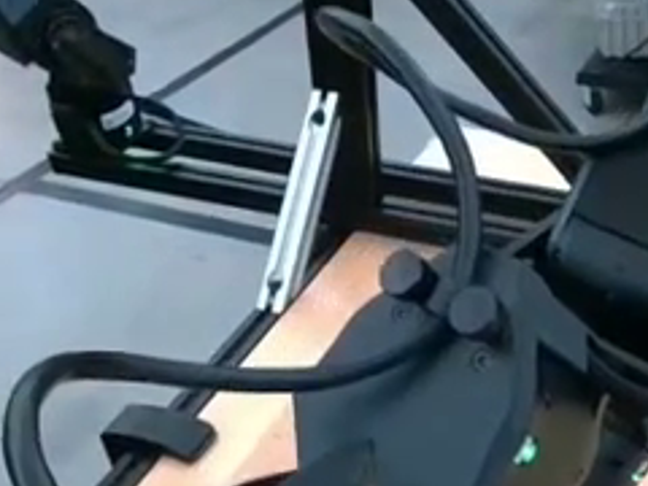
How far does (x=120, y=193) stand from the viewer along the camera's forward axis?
2.45 meters

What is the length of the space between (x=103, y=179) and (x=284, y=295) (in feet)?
0.80

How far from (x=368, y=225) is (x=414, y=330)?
0.43 m

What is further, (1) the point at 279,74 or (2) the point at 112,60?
(1) the point at 279,74

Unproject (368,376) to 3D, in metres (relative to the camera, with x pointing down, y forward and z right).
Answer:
(0.034, 0.219, 0.012)

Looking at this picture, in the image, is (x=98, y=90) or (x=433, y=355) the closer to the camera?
(x=433, y=355)

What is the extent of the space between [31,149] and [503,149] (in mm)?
2243

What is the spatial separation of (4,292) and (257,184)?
1.55m

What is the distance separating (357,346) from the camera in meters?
0.23

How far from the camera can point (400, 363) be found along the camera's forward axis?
216mm

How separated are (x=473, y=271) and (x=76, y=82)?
0.55 meters

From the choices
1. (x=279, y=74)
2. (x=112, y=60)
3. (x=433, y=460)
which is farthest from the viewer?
(x=279, y=74)

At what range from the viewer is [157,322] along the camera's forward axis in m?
1.94

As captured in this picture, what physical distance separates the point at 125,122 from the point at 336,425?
572mm

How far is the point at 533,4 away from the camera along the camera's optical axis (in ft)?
10.36

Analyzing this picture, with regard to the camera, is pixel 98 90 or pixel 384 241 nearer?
pixel 384 241

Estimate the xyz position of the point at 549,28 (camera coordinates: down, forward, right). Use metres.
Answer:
(-0.722, 2.947, 0.765)

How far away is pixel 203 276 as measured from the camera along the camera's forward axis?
81.69 inches

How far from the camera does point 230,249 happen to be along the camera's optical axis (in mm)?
2171

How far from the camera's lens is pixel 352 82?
593 mm

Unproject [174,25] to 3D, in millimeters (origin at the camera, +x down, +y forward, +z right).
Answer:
(-770, 3291, -523)

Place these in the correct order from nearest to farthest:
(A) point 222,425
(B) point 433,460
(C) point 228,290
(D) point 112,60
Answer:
(B) point 433,460, (A) point 222,425, (D) point 112,60, (C) point 228,290

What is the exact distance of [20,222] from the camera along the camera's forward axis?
2.36 meters
